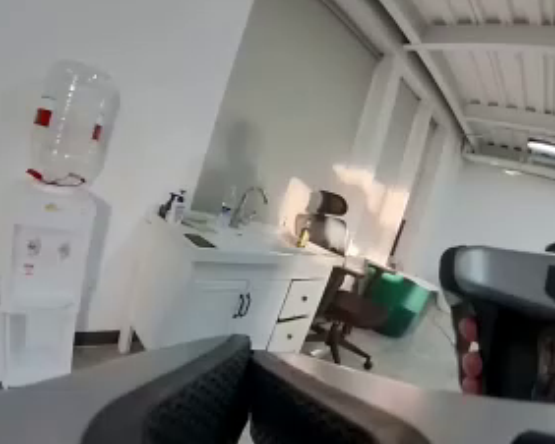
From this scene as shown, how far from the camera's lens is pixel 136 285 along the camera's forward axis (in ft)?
4.57

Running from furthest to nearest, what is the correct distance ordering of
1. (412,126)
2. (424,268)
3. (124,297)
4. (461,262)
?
(424,268), (412,126), (124,297), (461,262)

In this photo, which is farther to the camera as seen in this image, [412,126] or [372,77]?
[412,126]

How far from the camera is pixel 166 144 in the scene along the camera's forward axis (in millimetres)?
1329

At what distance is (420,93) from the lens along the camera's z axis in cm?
312.7

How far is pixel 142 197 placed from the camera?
4.351 ft

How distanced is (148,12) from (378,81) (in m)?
2.20

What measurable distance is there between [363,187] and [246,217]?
143.5 centimetres

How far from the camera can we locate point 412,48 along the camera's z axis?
2.46 metres

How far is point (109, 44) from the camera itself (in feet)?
3.30

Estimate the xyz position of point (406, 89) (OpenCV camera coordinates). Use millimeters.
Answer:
(1457, -1463, 3030)

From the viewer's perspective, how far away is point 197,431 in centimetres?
7.8

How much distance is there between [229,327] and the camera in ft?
4.27

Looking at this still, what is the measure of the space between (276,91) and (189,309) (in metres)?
1.48

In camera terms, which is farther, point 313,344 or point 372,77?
point 372,77

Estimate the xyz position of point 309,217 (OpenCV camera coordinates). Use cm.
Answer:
(25.2, -3.8, 229.1)

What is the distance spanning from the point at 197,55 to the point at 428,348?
10.511 feet
